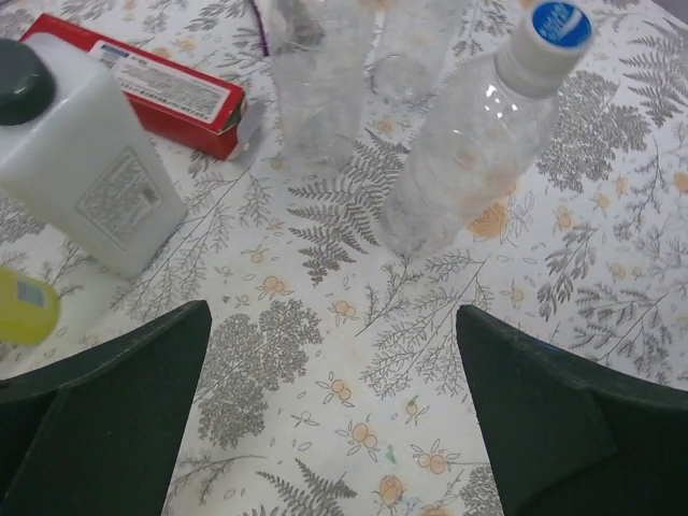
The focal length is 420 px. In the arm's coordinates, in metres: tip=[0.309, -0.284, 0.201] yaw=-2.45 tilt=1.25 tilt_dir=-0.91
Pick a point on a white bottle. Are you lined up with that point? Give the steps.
White bottle: pixel (80, 161)
Where the gripper would land if lowered vertically: (308, 372)
Offset right in the picture ≈ -0.124 m
Offset up in the picture ≈ 0.085 m
Picture right, in the arm's axes = (cos(yaw), sin(yaw)) = (cos(-2.45), sin(-2.45)) = (-0.770, -0.638)
Picture up, in the arm's axes = (-sin(yaw), cos(yaw)) = (0.638, -0.770)
Move = offset right × picture right + offset up × picture up = -0.124 × (-0.770, -0.638) + 0.085 × (0.638, -0.770) = (0.150, 0.014) m
Target = tip + move = (0.309, -0.284) + (0.150, 0.014) = (0.459, -0.270) m
Length of the move = √(0.150² + 0.014²) = 0.151 m
Lined up (within 0.02 m)? 0.151 ≥ 0.02, so no
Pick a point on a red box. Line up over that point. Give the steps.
Red box: pixel (183, 104)
Where the gripper would land if lowered vertically: (308, 372)
Offset right in the picture ≈ -0.109 m
Offset up in the picture ≈ 0.202 m
Picture right, in the arm's axes = (cos(yaw), sin(yaw)) = (cos(-2.45), sin(-2.45)) = (-0.770, -0.638)
Picture up, in the arm's axes = (-sin(yaw), cos(yaw)) = (0.638, -0.770)
Move = offset right × picture right + offset up × picture up = -0.109 × (-0.770, -0.638) + 0.202 × (0.638, -0.770) = (0.213, -0.086) m
Target = tip + move = (0.309, -0.284) + (0.213, -0.086) = (0.522, -0.370) m
Length of the move = √(0.213² + (-0.086)²) = 0.230 m
Lined up before the move (within 0.02 m)? 0.230 ≥ 0.02, so no
